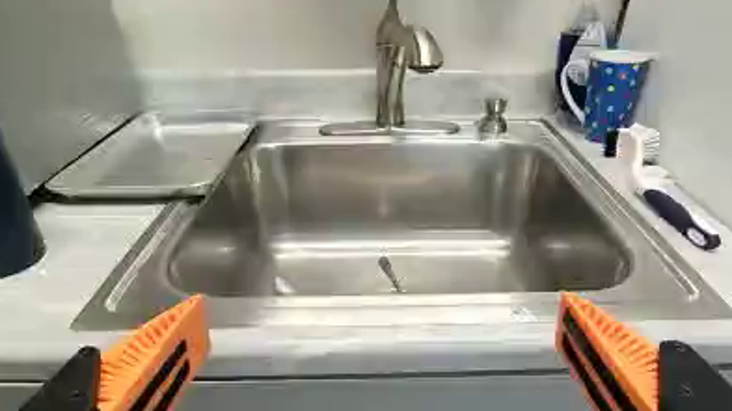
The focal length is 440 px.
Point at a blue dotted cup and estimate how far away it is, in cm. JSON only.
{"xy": [615, 80], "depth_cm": 67.1}
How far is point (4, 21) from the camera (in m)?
0.511
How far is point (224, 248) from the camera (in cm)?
61.7
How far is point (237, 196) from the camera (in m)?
0.670
